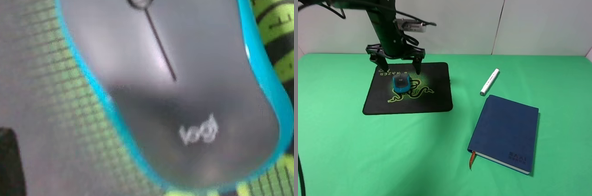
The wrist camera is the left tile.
Input: From fingertips to the mouse at pixel (172, 55), what's the distance? Use cm. A rough figure will do.
Output: 3 cm
